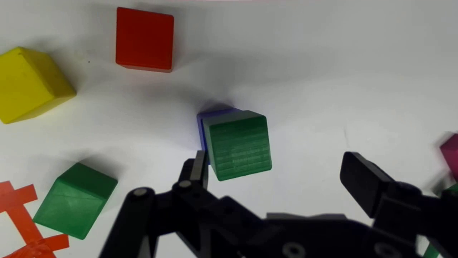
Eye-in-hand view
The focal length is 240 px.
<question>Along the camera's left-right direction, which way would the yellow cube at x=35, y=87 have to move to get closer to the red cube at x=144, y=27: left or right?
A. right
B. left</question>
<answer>A.</answer>
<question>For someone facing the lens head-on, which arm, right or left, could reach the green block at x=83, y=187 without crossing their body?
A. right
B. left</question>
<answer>A.</answer>
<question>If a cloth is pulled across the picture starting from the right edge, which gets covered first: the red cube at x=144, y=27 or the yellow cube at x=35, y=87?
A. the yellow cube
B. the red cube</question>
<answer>B.</answer>
